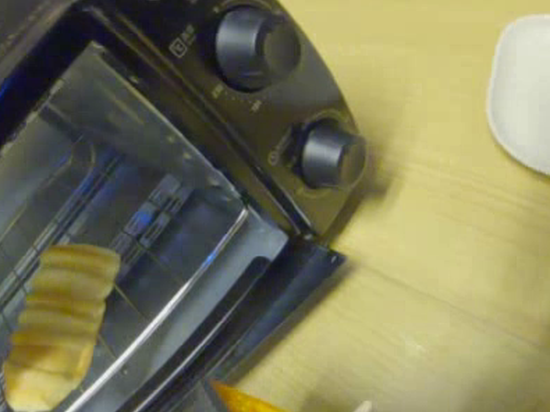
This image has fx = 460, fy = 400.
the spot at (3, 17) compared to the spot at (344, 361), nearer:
the spot at (344, 361)
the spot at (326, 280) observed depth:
24.1 cm
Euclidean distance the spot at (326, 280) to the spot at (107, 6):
18.2 cm
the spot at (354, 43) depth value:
35.4 cm
